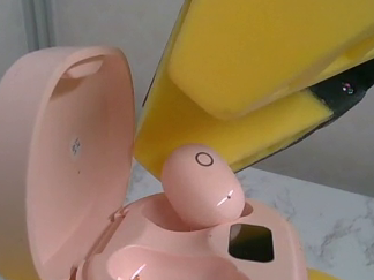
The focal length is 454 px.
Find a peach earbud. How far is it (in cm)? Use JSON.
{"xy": [201, 187], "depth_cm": 9.2}
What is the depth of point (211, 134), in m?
0.117
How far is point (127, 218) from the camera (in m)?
0.093
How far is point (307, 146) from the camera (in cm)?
74.1
